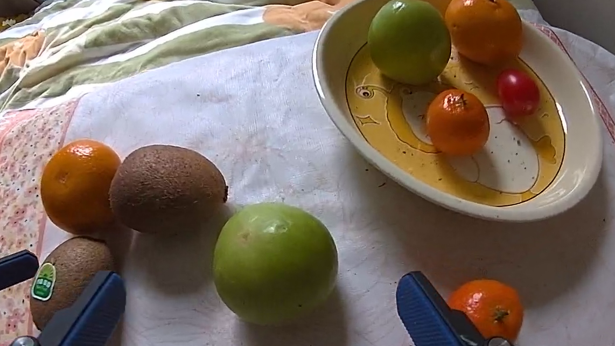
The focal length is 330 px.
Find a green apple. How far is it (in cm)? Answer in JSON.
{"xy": [274, 254], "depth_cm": 11.6}
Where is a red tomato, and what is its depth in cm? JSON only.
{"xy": [517, 89], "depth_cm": 15.0}
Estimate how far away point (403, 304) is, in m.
0.103
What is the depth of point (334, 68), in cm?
19.3
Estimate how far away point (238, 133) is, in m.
0.206
